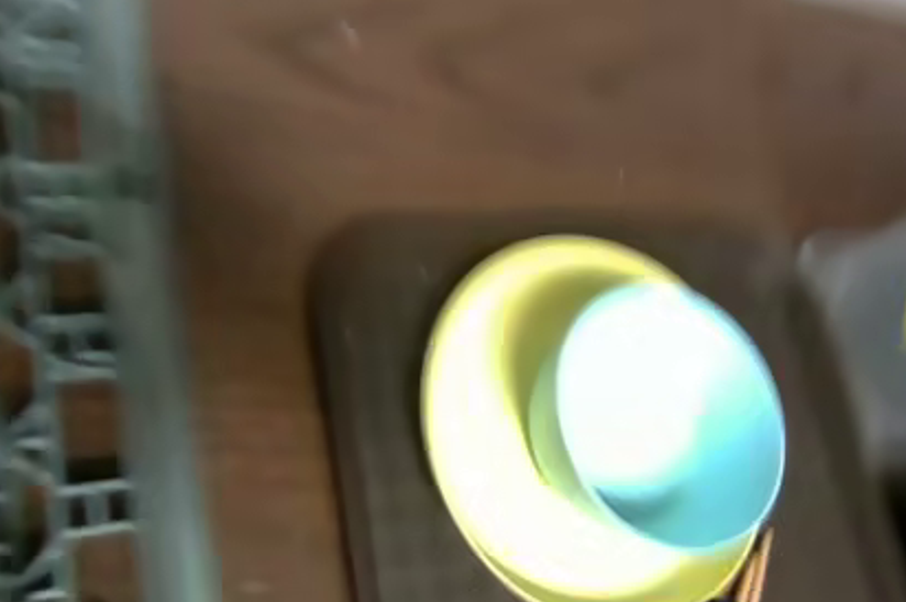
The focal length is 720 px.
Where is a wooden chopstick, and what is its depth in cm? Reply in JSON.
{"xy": [746, 585], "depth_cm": 35.6}
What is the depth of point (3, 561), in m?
0.256
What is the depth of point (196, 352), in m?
0.311
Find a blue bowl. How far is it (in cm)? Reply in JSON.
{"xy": [667, 407], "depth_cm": 36.3}
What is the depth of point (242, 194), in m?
0.337
